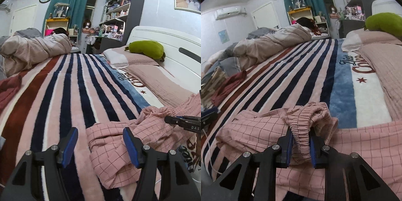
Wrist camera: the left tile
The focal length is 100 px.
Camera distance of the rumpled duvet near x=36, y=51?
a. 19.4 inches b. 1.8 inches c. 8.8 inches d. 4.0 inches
a.
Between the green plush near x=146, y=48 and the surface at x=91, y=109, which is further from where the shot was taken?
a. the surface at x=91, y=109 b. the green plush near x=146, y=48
b.
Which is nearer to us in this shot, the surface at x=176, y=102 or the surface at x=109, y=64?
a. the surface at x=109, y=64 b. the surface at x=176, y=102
b.
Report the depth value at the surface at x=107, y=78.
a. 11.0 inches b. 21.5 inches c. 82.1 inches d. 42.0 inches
b.
